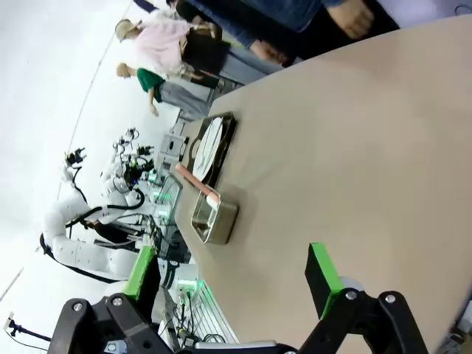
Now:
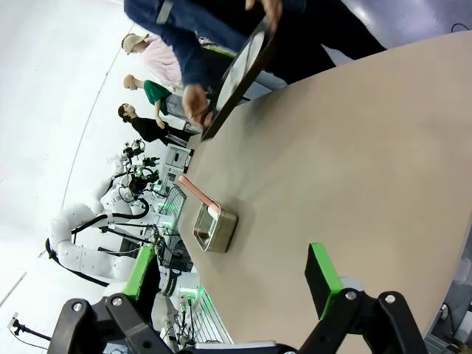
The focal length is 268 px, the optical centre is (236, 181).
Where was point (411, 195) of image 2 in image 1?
[429, 184]
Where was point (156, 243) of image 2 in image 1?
[152, 234]
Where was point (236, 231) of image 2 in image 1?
[237, 221]
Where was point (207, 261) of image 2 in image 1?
[207, 253]
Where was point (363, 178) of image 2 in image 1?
[376, 165]
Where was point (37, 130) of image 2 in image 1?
[31, 124]
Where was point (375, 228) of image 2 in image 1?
[390, 218]
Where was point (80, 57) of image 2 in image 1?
[71, 49]
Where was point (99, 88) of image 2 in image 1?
[92, 78]
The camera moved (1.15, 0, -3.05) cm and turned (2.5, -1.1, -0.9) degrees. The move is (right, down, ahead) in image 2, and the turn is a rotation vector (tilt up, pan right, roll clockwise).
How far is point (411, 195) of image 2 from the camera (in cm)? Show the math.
Same point in image 1: (429, 184)
Lens distortion: too large to triangulate
Depth by eye ≈ 26.4 cm
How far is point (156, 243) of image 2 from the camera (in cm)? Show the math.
Same point in image 1: (152, 234)
Lens distortion: small
Corrected for the turn = (152, 234) rotated by (-2.5, 1.1, 0.9) degrees = (156, 245)
Disparity in y = 245 − 243 = 2 px, too small to triangulate
Depth by eye ≈ 234.0 cm
